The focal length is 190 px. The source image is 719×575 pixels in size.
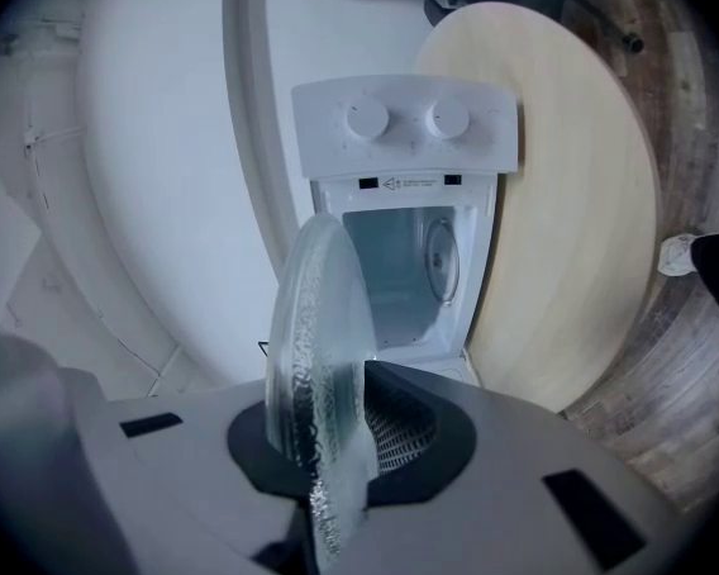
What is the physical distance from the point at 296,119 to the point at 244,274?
110.8cm

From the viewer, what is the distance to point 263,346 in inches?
48.08

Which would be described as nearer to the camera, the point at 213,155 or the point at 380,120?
the point at 380,120

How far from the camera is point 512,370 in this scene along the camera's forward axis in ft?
0.711

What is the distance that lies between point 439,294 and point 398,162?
30.6 cm

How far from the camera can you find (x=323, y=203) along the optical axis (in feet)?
0.706

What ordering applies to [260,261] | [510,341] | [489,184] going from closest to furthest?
[489,184] → [510,341] → [260,261]

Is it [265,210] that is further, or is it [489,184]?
[265,210]

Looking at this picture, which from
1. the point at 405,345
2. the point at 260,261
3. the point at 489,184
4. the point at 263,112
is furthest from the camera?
the point at 260,261

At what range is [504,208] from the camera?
20.9cm

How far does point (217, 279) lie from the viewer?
3.518 feet

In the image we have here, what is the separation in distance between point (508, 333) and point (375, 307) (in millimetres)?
351

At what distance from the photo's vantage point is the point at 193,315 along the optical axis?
1322mm

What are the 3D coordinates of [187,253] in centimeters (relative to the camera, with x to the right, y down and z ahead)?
(-108.1, -19.2, 95.6)

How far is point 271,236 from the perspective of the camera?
0.990m

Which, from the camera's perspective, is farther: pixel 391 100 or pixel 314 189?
pixel 314 189

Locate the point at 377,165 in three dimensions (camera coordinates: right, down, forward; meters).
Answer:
(0.018, -0.118, 0.163)

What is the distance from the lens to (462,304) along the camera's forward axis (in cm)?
29.4

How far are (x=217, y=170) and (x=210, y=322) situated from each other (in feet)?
3.989

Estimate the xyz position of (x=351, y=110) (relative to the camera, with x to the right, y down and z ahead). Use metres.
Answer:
(-0.007, -0.148, 0.123)

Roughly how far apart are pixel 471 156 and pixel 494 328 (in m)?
0.248

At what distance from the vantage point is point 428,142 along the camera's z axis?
5.82 inches

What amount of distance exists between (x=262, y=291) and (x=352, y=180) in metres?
1.115
